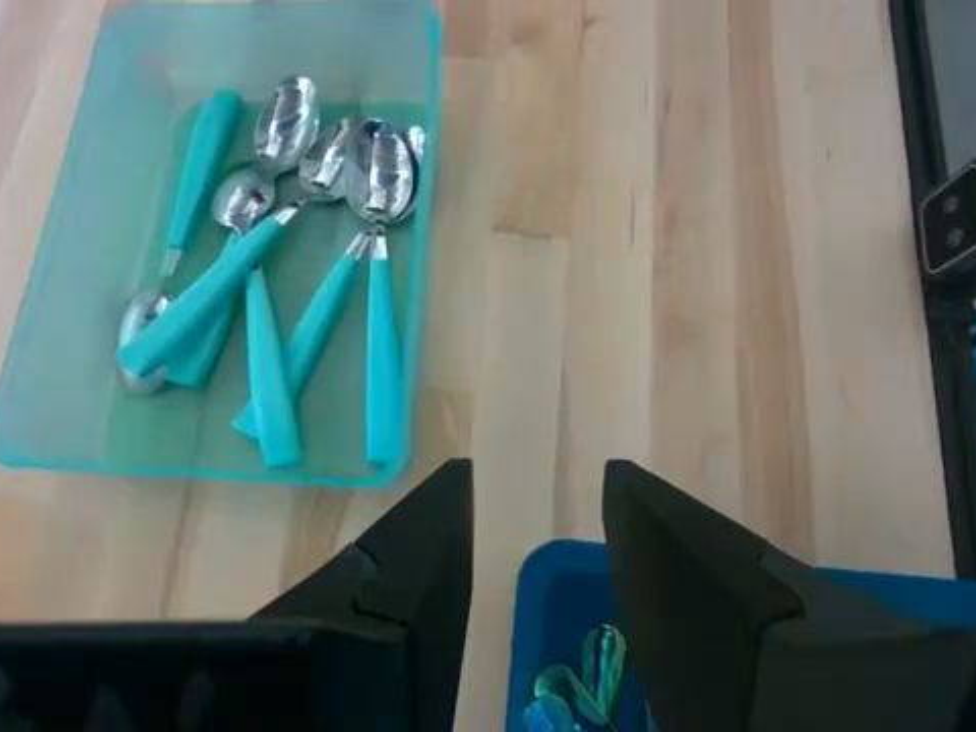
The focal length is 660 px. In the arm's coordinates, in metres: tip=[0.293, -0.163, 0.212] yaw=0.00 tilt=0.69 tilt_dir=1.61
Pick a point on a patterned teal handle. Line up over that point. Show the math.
Patterned teal handle: at (381, 326)
Where the gripper would land: (515, 563)
Gap right in the image ≈ -0.068 m
Gap up in the image ≈ 0.118 m
Image right, in the arm's axes = (cos(yaw), sin(yaw)) = (cos(0.00), sin(0.00)) = (1.000, 0.000)
Image up, in the arm's axes = (-sin(yaw), cos(yaw)) = (0.000, 1.000)
Move = gap right · image right + gap up · image up = -0.068 · (1.000, 0.000) + 0.118 · (0.000, 1.000) = (-0.068, 0.118) m
New position = tip + move = (0.293, -0.163) + (-0.068, 0.118) = (0.225, -0.045) m
Distance to move = √((-0.068)² + 0.118²) = 0.136 m
Lined up to begin with (within 0.02 m)? 0.136 ≥ 0.02, so no
